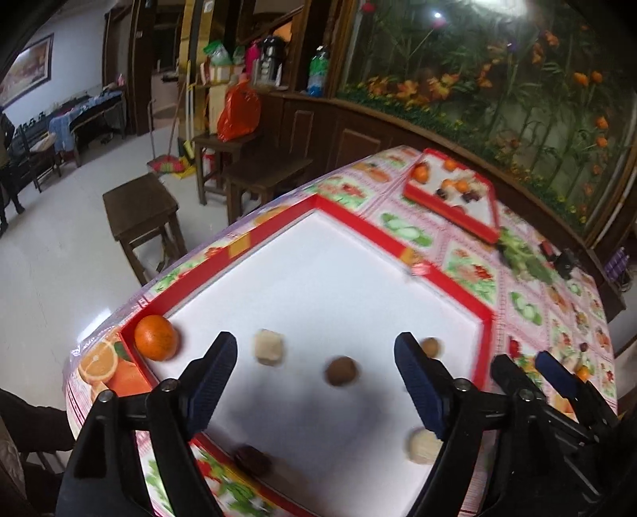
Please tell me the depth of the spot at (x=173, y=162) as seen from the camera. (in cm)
around 168.8 cm
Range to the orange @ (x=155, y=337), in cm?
around 13.9 cm
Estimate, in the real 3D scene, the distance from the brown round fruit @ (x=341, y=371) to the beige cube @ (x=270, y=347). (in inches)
around 2.1 in
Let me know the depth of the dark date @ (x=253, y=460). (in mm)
around 116 mm
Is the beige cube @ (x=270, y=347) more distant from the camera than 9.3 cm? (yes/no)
yes
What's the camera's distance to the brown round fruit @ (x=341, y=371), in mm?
around 162 mm
